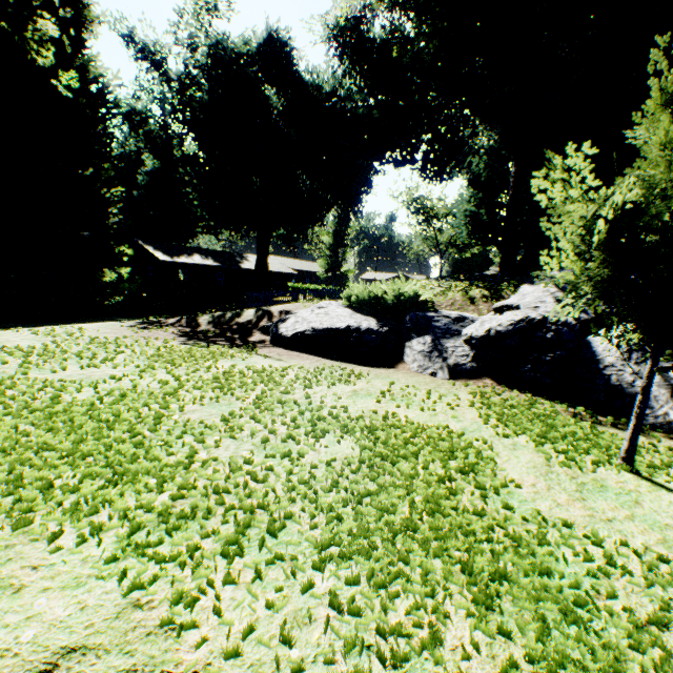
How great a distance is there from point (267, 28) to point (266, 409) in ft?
123

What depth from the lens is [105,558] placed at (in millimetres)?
2316

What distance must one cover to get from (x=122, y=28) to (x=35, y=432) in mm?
41900

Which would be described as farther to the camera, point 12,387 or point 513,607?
point 12,387

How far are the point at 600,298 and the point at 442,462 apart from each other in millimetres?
2460

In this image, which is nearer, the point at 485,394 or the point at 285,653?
the point at 285,653

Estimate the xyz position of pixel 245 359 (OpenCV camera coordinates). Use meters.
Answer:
(-2.22, 0.55, 8.20)

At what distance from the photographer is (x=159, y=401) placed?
5051 mm

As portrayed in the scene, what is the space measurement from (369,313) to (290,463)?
751cm

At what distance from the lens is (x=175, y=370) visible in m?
6.81

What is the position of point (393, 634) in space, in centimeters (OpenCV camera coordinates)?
(34, 179, 203)

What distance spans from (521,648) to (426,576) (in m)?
0.63

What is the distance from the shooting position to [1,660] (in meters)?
1.68

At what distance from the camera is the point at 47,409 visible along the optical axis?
4.50 m

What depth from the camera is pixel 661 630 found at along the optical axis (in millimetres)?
2180

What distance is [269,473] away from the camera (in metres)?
3.56

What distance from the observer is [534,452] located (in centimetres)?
457

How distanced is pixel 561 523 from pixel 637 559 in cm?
55

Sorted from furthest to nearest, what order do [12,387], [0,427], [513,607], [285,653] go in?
[12,387] > [0,427] > [513,607] > [285,653]

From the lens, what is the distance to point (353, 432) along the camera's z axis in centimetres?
458

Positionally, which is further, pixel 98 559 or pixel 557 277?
pixel 557 277

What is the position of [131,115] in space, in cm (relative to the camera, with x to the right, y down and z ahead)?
(-1865, -2019, 3069)

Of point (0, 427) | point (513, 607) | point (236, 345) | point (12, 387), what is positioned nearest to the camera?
point (513, 607)
